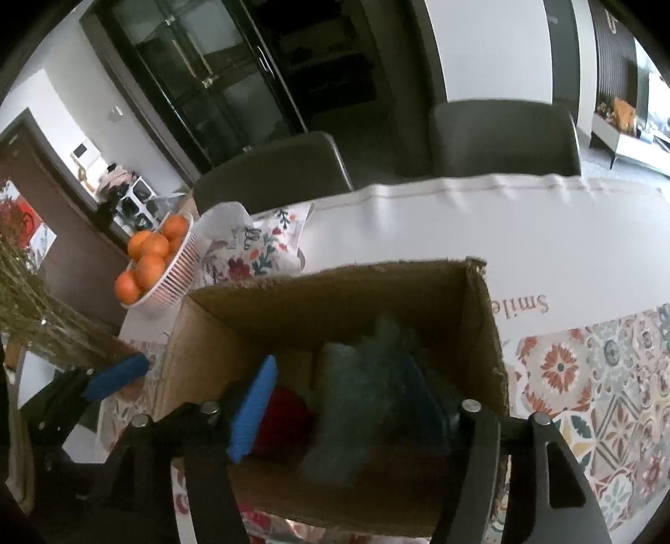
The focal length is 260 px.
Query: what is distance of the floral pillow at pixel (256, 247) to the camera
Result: about 36.0 centimetres
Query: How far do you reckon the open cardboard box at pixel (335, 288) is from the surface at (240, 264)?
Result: about 24.9 centimetres
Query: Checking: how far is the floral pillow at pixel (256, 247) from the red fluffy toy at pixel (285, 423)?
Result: about 24.9 centimetres
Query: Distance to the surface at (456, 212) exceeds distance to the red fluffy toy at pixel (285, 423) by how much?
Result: about 14.5 centimetres
